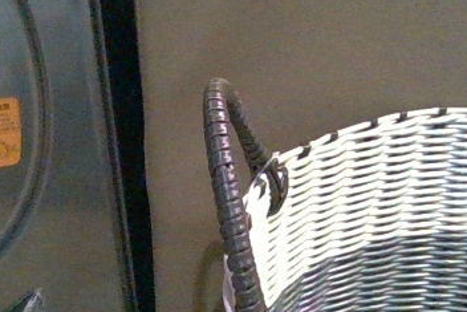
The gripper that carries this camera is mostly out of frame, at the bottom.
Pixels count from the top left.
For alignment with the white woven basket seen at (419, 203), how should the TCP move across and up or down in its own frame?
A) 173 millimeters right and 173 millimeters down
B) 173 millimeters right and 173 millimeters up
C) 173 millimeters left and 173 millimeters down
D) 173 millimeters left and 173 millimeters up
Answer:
A)
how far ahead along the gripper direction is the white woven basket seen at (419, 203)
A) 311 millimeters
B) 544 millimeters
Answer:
A)
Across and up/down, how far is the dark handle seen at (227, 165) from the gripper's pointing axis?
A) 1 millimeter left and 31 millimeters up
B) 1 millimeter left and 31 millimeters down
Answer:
B)
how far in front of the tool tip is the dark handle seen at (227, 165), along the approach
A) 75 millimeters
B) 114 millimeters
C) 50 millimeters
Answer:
B)
